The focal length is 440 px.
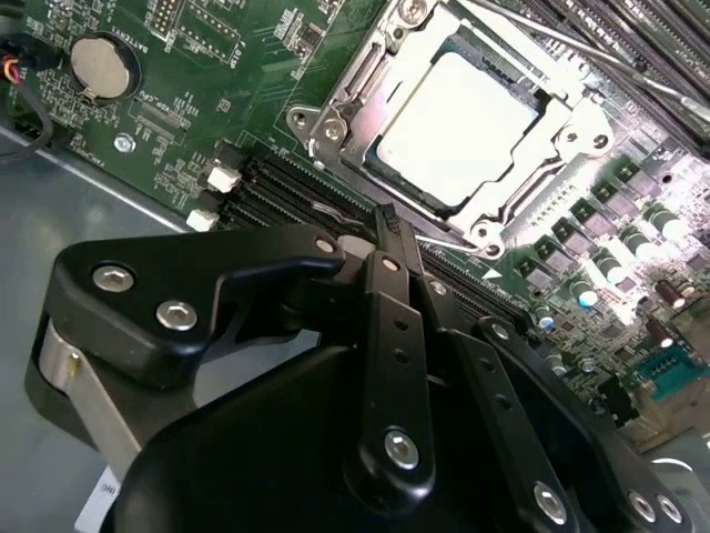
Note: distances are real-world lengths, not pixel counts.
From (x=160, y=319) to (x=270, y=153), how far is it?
106 mm

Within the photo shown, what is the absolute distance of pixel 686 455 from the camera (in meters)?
0.19

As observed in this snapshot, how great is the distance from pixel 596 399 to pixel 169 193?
232 mm

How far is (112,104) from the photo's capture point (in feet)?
0.54

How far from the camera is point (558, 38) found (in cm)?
14.1

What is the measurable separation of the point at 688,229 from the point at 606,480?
0.14m

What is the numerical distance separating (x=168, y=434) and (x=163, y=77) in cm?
13.9

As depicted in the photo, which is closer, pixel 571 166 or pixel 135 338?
pixel 135 338

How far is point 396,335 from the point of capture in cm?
9.0

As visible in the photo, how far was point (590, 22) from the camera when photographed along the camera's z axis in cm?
13.8

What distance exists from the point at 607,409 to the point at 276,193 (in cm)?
19.3

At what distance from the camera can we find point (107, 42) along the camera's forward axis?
147 millimetres

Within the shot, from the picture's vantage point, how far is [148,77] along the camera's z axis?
0.517 feet

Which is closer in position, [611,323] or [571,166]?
[571,166]

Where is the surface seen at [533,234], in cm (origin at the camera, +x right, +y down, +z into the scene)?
(7.4, -1.2, 18.1)

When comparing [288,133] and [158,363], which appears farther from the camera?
[288,133]

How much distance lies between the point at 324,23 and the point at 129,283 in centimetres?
11.2

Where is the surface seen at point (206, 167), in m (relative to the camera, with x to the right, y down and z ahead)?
(-0.058, -0.038, 0.173)

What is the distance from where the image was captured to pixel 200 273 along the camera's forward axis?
87mm

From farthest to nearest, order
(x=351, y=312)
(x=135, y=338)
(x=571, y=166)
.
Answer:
1. (x=571, y=166)
2. (x=351, y=312)
3. (x=135, y=338)

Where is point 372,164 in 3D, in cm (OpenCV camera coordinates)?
(0.7, -3.7, 16.4)

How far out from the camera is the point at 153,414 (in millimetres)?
68

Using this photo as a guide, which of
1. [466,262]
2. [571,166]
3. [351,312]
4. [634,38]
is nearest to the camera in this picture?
[351,312]
